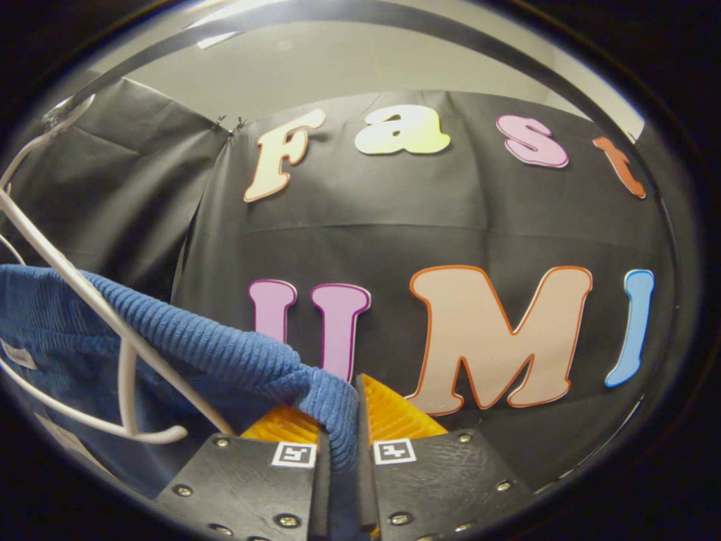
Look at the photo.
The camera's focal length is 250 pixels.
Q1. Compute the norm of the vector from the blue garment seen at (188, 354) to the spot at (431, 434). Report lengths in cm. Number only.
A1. 11.9

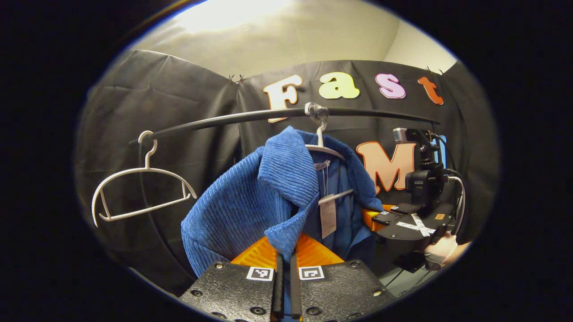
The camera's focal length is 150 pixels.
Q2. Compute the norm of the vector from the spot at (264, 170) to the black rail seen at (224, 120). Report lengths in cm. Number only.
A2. 14.6

